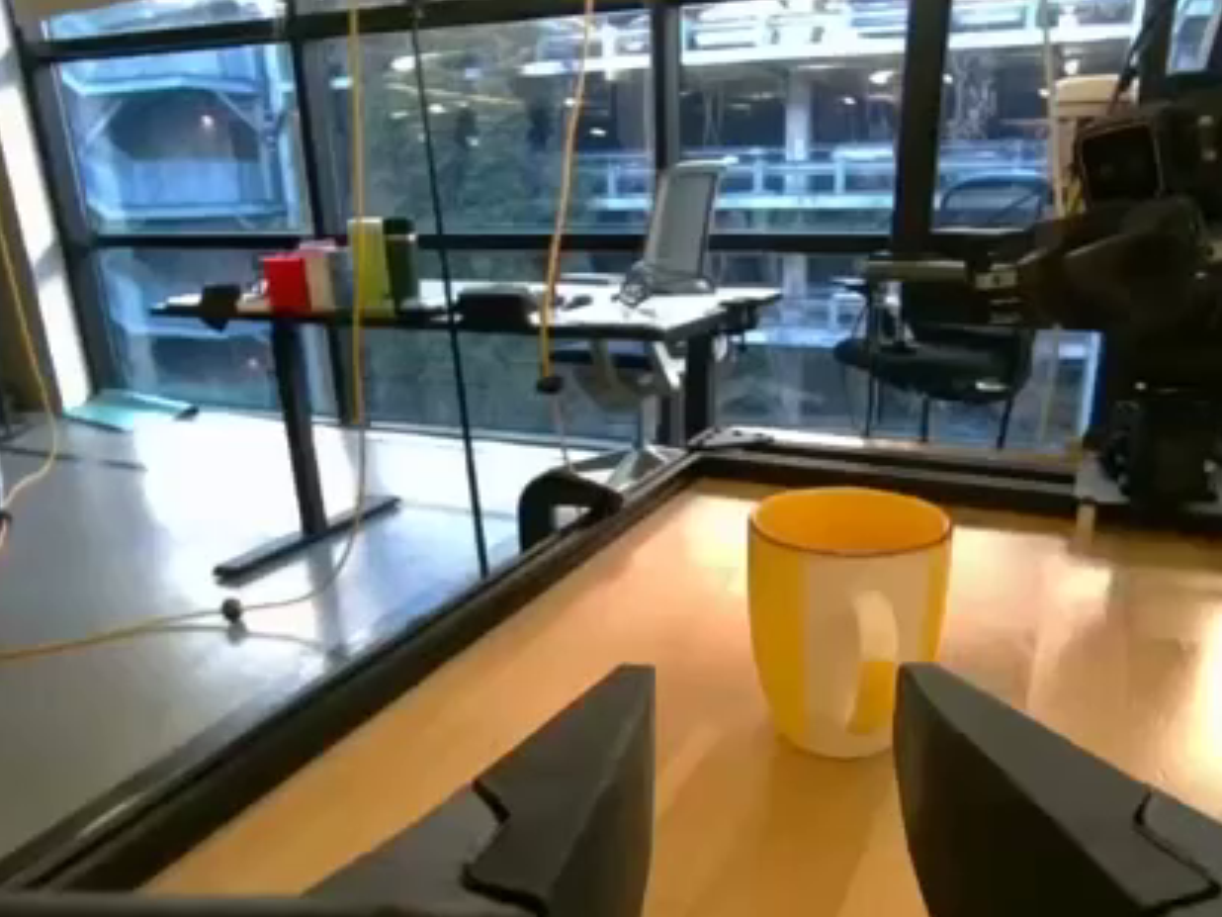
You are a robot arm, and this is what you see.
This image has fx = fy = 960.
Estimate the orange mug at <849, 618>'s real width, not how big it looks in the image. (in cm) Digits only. 8.2
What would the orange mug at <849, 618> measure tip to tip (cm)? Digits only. 12.3
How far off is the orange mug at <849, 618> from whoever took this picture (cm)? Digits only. 38.1
